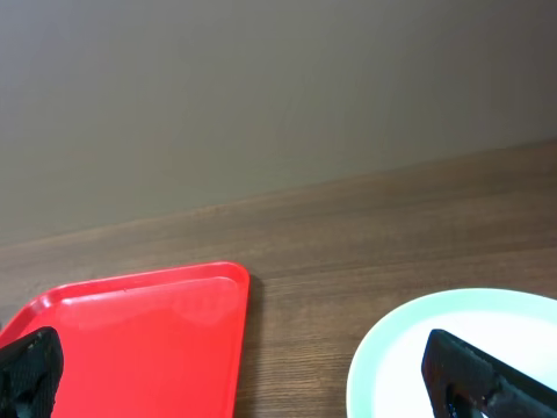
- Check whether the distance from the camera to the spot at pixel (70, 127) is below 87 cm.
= yes
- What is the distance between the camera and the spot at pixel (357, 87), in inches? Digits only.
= 22
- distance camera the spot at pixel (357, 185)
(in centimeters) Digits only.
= 59
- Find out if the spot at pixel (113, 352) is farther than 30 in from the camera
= no
